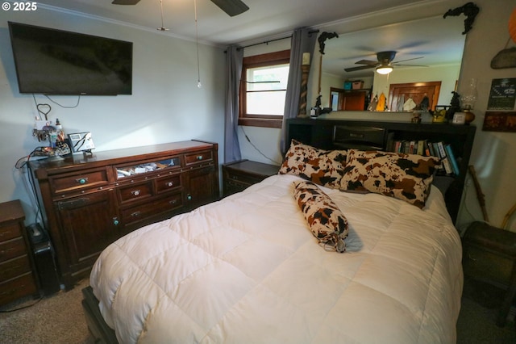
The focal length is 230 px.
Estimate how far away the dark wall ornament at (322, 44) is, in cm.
261.7
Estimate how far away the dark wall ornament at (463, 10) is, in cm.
186.7
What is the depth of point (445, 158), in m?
2.010
